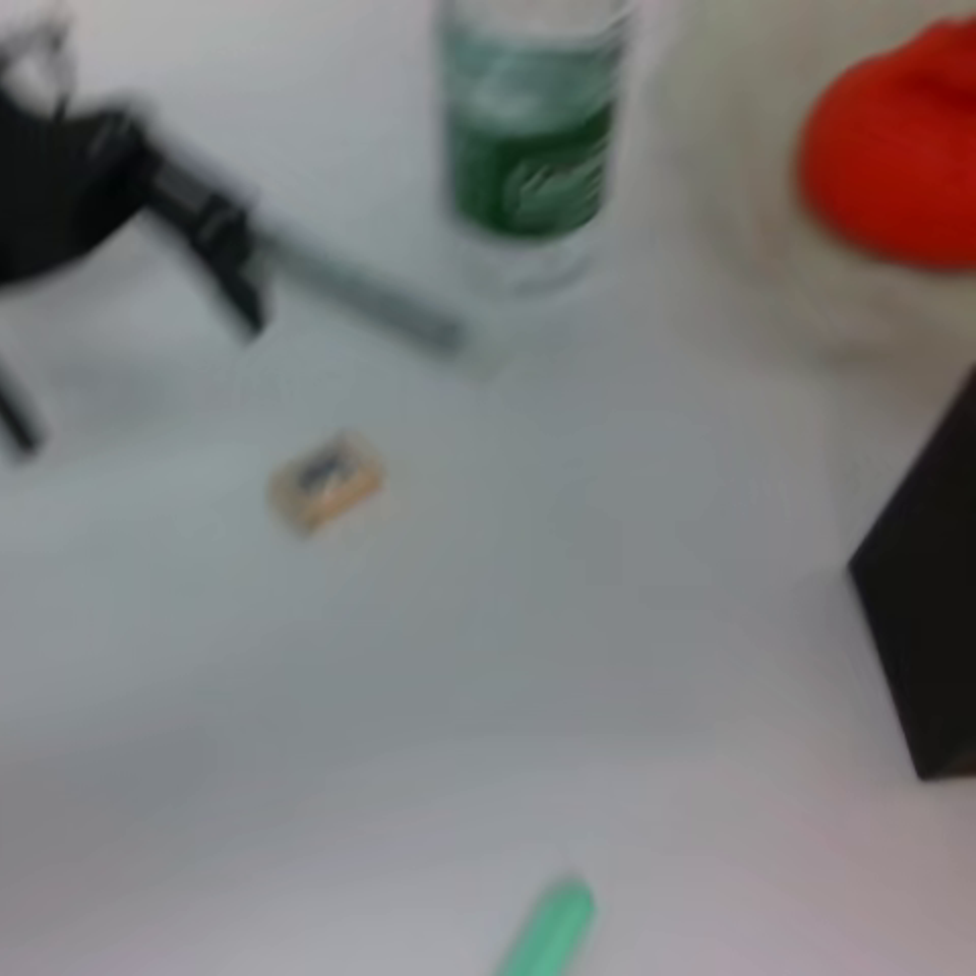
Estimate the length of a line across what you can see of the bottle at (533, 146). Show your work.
Actual size ≈ 5.3 cm
Edge pixels: (446, 146), (611, 146)
Size in the image = 611 - 446 = 165 px
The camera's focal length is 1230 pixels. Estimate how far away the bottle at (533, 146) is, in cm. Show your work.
Depth = focal length · actual size / size in the image = 1230 · 5.3 / 165 = 39.5 cm
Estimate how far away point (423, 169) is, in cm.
48.9
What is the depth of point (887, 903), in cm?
33.6
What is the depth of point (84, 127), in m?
0.350
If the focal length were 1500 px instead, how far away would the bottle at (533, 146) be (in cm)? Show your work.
Depth = focal length · actual size / size in the image = 1500 · 5.3 / 165 = 48.2 cm
